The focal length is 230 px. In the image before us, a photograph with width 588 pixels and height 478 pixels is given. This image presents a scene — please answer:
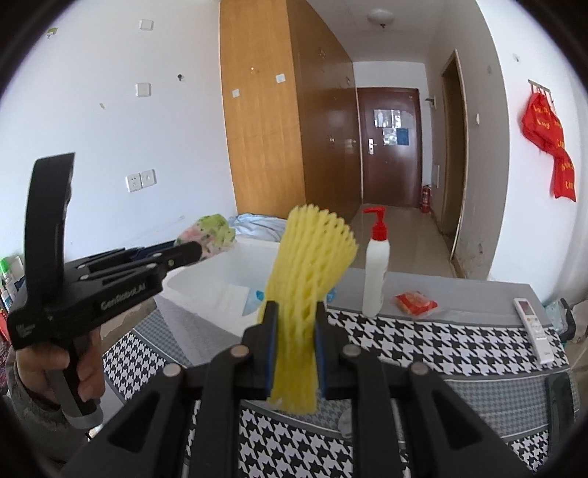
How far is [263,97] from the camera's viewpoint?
1.236 m

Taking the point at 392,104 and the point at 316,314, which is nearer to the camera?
the point at 316,314

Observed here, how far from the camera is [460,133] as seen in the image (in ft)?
5.753

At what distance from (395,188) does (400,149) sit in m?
0.674

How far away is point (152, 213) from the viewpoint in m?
1.053

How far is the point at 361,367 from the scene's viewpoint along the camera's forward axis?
6.6cm

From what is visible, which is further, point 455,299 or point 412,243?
point 412,243

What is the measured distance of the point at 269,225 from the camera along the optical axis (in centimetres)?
150.4

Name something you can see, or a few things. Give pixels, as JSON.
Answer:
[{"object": "yellow foam mesh sleeve", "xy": [309, 265]}]

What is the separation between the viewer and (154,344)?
35.6 cm

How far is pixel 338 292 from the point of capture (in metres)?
0.472

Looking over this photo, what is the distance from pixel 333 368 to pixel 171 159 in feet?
4.564

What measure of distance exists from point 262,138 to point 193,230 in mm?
1392

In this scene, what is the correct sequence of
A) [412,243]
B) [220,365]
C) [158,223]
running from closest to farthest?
[220,365] → [158,223] → [412,243]

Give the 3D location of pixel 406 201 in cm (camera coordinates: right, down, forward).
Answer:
(189.5, -82.4, 343.1)

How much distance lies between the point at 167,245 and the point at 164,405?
6.74 inches

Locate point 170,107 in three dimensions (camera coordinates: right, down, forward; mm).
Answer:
(-738, -850, 986)

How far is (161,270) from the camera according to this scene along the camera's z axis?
13.8cm
